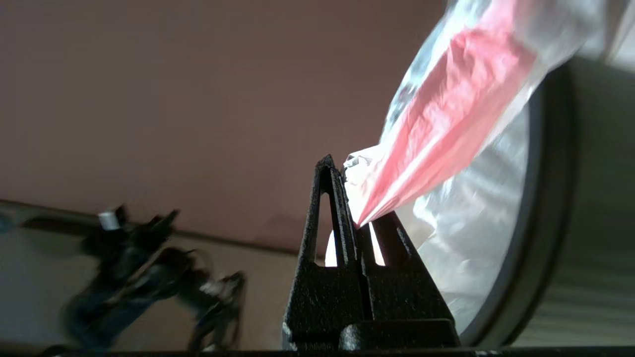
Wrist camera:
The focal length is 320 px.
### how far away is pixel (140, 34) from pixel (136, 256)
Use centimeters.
~45.5 centimeters

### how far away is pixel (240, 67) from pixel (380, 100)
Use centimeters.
~31.4 centimeters

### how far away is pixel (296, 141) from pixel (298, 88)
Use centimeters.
~12.3 centimeters

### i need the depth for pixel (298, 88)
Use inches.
Maybe 27.8 inches.

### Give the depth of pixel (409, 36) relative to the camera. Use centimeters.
67.1 centimeters or so.

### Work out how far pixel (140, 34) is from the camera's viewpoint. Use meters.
0.655 meters or so.

